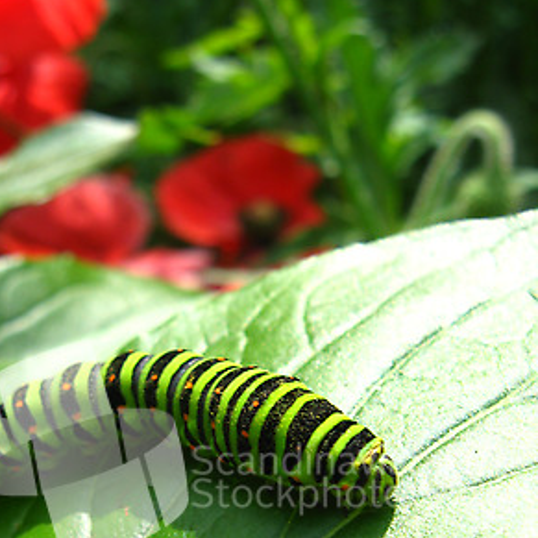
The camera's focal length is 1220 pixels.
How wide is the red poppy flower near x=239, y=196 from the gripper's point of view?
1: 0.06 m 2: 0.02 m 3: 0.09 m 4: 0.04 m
1
